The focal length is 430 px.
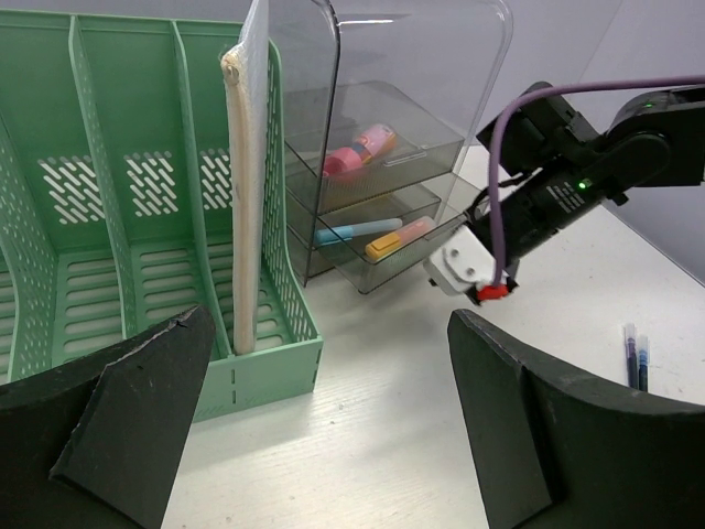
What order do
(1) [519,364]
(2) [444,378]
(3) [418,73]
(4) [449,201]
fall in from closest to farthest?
1. (1) [519,364]
2. (3) [418,73]
3. (2) [444,378]
4. (4) [449,201]

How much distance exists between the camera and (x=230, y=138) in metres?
0.233

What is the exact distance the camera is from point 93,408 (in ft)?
0.268

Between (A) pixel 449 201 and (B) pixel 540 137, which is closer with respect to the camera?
(B) pixel 540 137

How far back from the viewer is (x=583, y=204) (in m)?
0.361

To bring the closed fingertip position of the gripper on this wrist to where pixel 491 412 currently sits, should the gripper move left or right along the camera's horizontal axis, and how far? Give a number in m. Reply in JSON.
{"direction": "right", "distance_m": 0.042}

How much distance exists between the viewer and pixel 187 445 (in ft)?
1.282

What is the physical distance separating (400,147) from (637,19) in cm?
64.4

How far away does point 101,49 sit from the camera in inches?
15.25

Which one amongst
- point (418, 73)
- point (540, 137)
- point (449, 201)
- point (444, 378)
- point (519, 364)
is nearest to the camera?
point (519, 364)

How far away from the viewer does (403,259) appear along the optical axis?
0.498m

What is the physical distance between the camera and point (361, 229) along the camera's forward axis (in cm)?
55.5

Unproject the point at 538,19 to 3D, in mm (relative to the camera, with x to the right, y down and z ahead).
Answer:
(353, -455, 780)

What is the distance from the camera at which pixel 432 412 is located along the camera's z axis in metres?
0.454

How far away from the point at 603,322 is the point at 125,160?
63.9 cm

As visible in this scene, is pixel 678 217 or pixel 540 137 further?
pixel 678 217

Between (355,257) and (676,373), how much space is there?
0.447 m

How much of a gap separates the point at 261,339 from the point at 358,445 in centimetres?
15.5

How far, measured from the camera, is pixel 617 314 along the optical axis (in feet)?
2.002

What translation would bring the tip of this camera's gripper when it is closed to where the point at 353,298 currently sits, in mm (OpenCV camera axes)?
(16, 21, 403)

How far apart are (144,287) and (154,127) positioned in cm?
18.2

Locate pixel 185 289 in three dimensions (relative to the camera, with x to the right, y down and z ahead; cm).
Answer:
(-19.0, 2.5, 51.7)

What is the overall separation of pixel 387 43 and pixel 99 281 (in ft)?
1.340

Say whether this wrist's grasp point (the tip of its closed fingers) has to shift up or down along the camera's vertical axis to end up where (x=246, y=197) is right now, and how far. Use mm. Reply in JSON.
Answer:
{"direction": "up", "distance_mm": 59}

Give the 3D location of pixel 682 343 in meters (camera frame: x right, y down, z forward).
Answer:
(0.465, 0.103, 0.589)

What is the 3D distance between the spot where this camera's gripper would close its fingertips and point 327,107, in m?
0.290
